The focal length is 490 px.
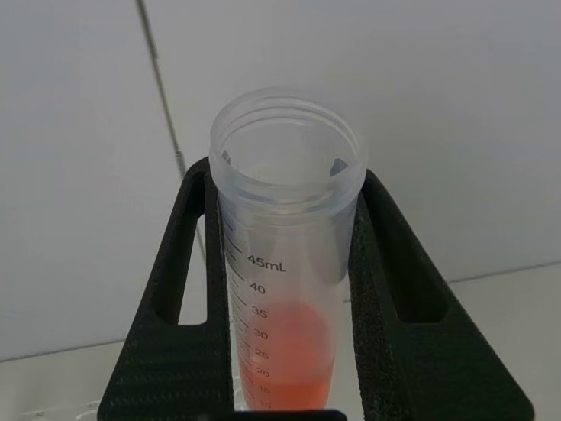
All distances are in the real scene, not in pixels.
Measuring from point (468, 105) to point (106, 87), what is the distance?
0.817 feet

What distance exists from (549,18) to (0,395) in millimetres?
536

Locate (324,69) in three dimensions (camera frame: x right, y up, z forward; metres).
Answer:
(0.028, 0.091, 0.317)

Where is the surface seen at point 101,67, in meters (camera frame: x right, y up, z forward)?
(-0.109, 0.087, 0.288)

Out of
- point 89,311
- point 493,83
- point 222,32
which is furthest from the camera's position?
point 89,311

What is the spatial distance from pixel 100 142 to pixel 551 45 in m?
0.309

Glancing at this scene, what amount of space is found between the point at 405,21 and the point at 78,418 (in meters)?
0.405

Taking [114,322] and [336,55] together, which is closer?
[336,55]

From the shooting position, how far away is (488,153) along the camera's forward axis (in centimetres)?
38.9

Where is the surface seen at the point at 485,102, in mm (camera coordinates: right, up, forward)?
(145, 77, 357)

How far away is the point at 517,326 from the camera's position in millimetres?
459

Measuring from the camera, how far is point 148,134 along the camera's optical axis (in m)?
0.324

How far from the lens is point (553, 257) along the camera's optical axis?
49.4 cm

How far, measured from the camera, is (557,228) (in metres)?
0.463

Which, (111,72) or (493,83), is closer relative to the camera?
(111,72)

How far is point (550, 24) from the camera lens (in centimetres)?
32.6

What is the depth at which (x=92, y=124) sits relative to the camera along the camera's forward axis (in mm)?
312

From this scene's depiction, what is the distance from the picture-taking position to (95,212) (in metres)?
0.361

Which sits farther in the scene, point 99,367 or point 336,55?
point 99,367

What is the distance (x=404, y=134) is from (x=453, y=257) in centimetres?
15.9

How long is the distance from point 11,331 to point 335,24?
15.30 inches

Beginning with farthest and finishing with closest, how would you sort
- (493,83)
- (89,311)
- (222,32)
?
(89,311) > (493,83) > (222,32)

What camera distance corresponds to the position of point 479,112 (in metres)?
0.363
